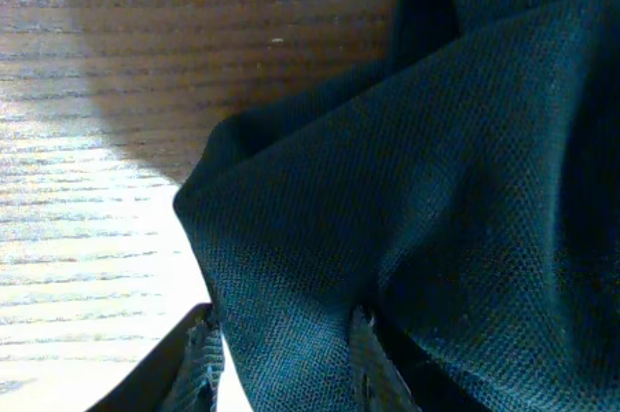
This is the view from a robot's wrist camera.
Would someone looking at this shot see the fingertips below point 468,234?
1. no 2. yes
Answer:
2.
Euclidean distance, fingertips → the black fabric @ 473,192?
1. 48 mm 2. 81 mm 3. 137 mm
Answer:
1.
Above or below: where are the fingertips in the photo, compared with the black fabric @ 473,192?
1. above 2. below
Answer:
2.
